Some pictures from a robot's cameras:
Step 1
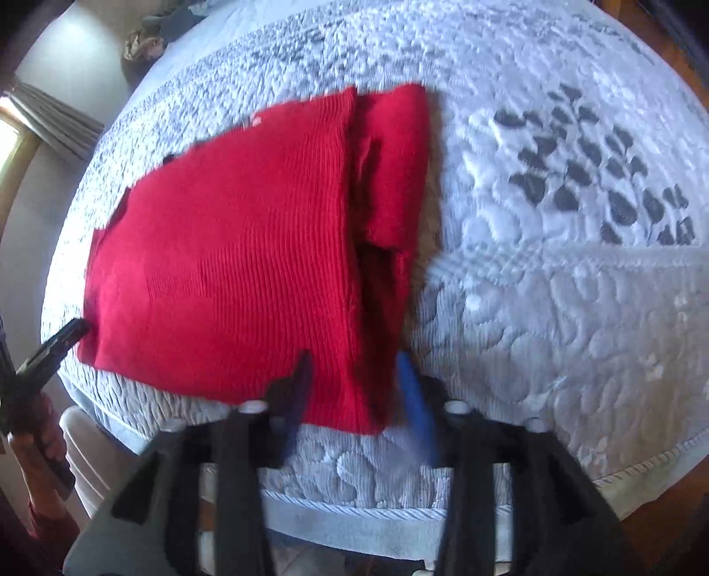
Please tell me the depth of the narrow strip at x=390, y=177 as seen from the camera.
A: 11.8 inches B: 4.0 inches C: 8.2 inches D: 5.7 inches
D
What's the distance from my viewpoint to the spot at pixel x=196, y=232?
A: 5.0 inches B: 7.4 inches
B
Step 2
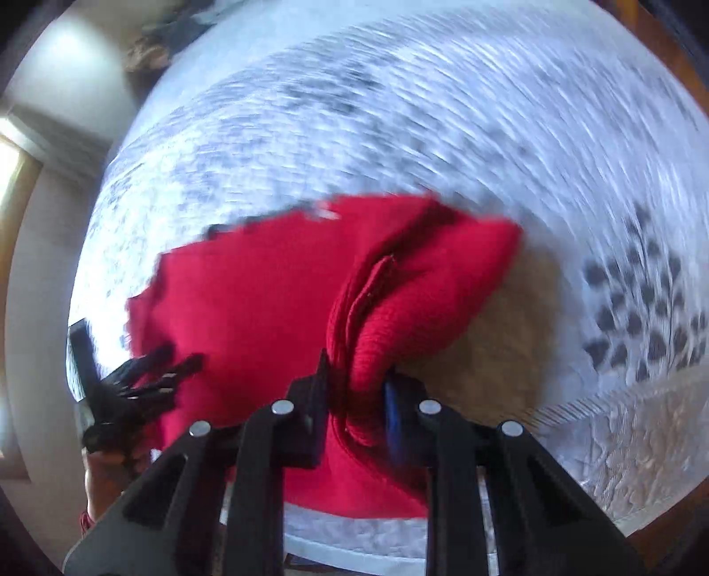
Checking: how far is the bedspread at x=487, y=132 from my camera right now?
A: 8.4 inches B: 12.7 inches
A
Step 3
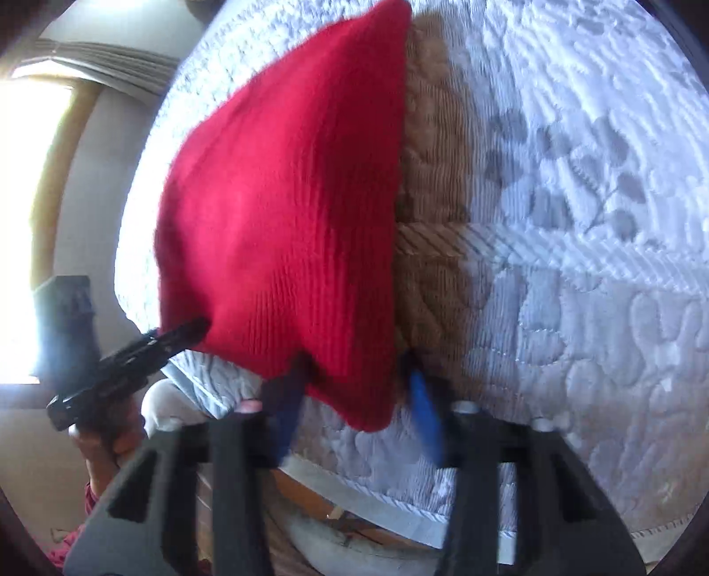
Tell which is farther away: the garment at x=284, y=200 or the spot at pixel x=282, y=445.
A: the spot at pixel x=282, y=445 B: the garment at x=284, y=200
B
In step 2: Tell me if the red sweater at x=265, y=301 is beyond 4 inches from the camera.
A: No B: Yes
B
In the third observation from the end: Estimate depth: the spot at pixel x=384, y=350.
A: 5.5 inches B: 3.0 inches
A
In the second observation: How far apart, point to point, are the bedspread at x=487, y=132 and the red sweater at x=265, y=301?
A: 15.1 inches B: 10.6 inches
B
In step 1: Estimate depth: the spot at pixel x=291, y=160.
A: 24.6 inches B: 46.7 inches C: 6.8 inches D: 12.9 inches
C
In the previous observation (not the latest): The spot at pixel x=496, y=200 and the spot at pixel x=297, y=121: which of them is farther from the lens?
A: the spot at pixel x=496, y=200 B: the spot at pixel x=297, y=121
B
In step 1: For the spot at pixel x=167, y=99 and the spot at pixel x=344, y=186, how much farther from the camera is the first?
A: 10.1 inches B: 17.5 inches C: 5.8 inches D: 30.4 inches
A
